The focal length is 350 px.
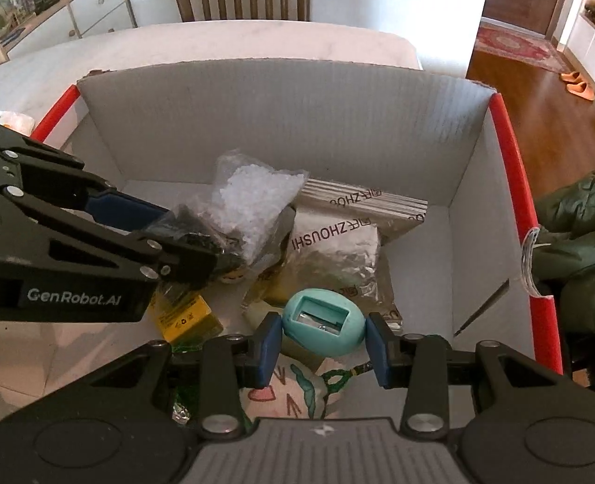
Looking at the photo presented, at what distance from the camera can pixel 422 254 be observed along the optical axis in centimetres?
22.5

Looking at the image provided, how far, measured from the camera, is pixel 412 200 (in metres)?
0.209

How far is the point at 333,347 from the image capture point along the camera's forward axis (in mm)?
137

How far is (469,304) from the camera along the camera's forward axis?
17.3cm

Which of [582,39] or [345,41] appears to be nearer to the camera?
[345,41]

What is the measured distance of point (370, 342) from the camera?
0.124 meters

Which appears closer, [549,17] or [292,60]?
[292,60]

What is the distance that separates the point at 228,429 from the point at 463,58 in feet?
4.357

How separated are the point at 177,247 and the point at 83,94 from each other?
15.9 centimetres

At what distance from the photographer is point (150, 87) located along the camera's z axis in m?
0.199

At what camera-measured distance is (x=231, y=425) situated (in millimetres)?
57

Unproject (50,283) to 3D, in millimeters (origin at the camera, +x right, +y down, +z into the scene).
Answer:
(-68, 11, 78)

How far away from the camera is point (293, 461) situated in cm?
4.7

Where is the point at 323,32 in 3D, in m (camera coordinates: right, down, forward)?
(0.030, -0.280, 0.406)

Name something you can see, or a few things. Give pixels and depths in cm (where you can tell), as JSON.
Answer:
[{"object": "white cardboard box", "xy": [280, 112], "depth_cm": 20.3}, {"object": "clear plastic bag", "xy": [252, 201]}, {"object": "patterned cloth pouch", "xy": [297, 388], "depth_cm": 15.4}, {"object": "yellow packet", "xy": [184, 316], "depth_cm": 18.3}, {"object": "teal egg-shaped pencil sharpener", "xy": [325, 323], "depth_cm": 14.3}]

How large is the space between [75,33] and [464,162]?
4.031 ft

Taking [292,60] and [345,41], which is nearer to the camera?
[292,60]

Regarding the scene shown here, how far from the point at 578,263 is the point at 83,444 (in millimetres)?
566
